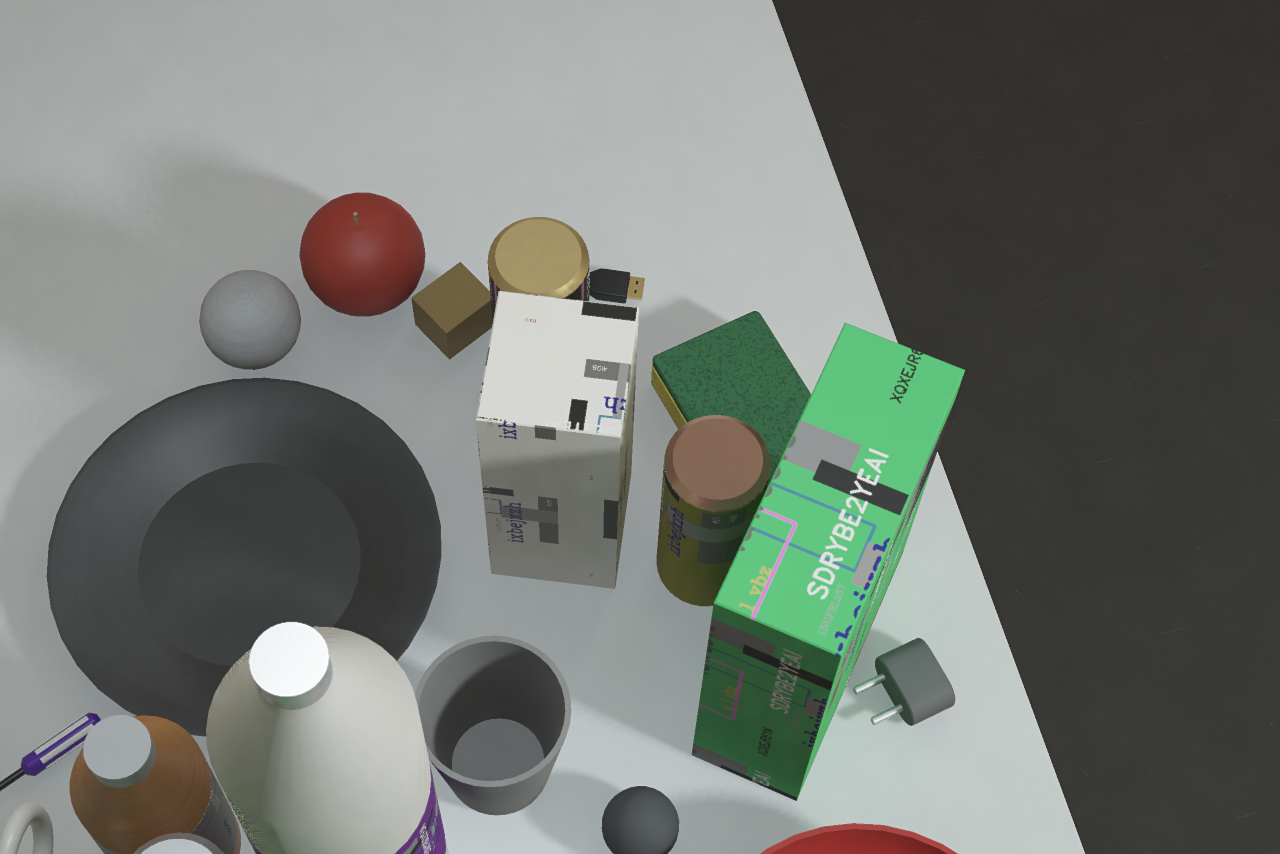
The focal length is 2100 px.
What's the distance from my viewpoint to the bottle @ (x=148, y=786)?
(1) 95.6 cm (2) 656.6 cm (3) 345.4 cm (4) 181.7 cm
1
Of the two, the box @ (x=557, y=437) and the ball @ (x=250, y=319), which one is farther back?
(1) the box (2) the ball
2
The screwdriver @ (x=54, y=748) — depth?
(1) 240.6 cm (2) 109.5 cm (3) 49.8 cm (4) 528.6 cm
2
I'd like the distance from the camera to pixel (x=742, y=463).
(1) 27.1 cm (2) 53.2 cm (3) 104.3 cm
3
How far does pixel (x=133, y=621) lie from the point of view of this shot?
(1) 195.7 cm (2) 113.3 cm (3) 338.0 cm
2
